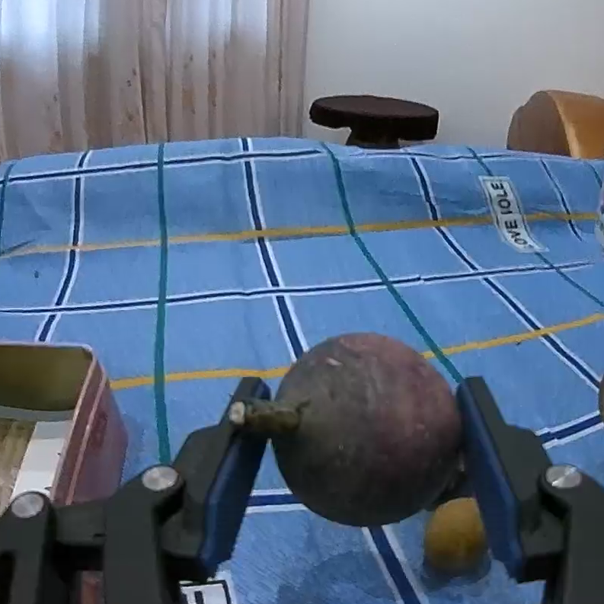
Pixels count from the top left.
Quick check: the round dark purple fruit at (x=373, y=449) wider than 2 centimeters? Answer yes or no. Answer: Yes.
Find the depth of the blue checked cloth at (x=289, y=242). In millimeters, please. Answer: I'd say 366 millimeters.
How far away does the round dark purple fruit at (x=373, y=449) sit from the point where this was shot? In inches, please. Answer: About 3.7 inches.
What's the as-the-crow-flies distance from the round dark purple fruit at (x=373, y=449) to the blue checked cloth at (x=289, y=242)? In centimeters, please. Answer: They're about 28.5 centimeters apart.
